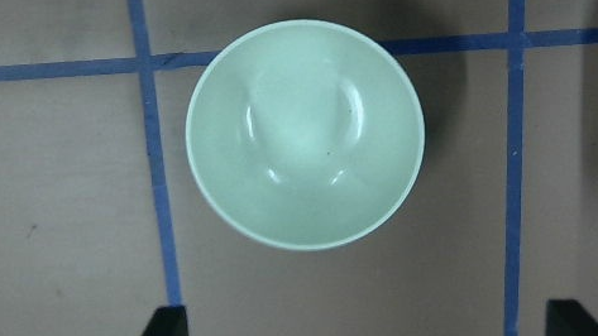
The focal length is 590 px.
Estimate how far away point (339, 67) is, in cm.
36.5
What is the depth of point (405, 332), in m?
0.421
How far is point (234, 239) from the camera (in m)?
0.410
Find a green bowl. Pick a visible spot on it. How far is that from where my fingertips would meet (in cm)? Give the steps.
Where the fingertips would meet: pixel (363, 317), depth ≈ 16.0 cm
Green bowl: pixel (305, 124), depth ≈ 38.3 cm
Ahead = object depth - fingertip depth = 38.3 - 16.0 = 22.3 cm
Right of the fingertips ≈ -2.1 cm
Down from the fingertips ≈ -4.6 cm
Total distance = sqrt(ahead^2 + right^2 + down^2) = sqrt(22.3^2 + (-2.1)^2 + (-4.6)^2) = 22.9 cm
